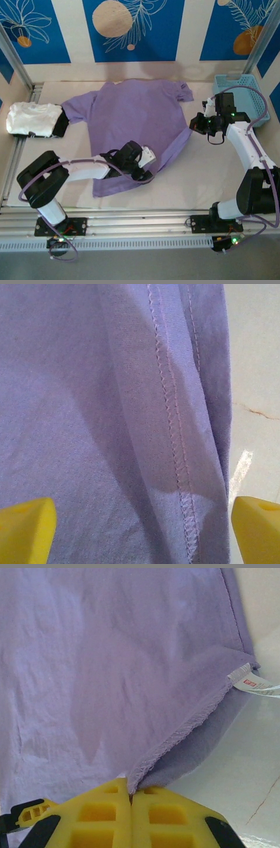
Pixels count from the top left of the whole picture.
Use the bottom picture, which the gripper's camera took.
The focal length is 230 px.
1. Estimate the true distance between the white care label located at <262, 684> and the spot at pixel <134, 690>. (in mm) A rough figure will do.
roughly 134 mm
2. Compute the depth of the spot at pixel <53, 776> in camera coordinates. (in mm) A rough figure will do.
roughly 358 mm
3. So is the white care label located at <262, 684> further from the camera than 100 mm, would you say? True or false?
true
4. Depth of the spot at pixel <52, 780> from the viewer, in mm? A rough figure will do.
roughly 360 mm
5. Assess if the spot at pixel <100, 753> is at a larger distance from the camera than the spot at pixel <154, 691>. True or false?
true
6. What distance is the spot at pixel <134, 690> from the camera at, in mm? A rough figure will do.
roughly 277 mm
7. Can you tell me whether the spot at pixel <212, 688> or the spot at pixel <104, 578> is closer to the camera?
the spot at pixel <212, 688>
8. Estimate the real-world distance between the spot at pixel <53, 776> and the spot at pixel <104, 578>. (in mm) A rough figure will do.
roughly 301 mm
